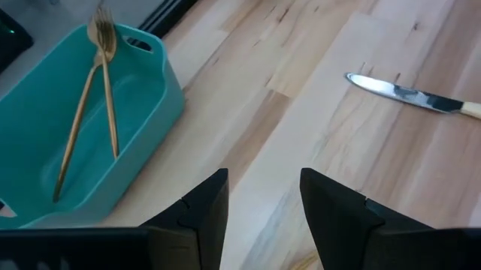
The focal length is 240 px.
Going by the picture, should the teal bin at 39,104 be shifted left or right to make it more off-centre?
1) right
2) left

2) left

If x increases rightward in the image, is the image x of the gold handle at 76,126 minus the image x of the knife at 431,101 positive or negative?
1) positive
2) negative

2) negative

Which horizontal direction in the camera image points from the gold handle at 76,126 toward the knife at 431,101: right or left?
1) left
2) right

2) right

